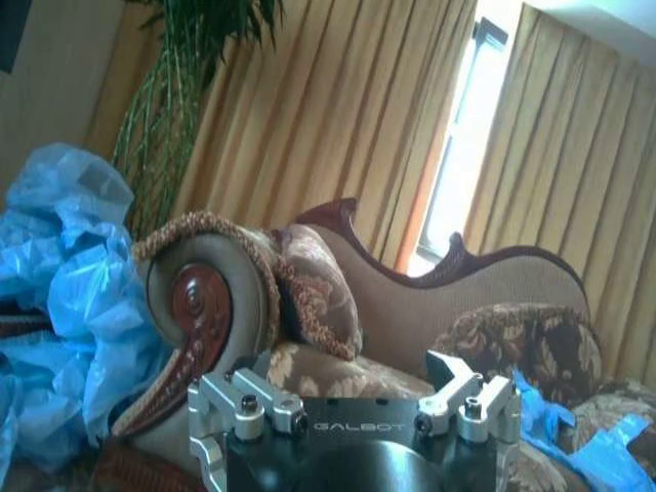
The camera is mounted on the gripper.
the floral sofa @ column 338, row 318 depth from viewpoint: 0.9 m
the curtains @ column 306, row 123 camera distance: 2.2 m
